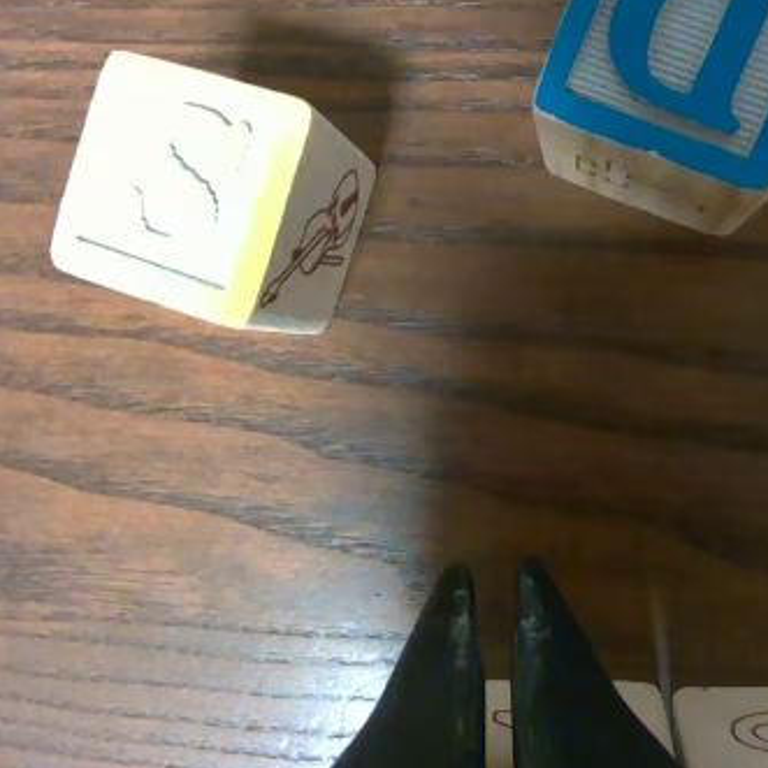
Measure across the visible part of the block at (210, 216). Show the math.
Physical span ≈ 3.0 cm
Edge pixels: (182, 313), (250, 84)
Apparent span = √((250 − 182)² + (313 − 84)²) = 239 px
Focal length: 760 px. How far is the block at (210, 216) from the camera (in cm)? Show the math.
Distance = focal length × physical span ÷ apparent span = 760 × 3.0 ÷ 239 = 9.5 cm
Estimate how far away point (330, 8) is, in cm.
12.5
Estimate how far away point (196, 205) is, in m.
0.095
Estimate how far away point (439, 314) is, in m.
0.121
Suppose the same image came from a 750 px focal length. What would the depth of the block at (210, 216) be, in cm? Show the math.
Distance = focal length × physical span ÷ apparent span = 750 × 3.0 ÷ 239 = 9.4 cm
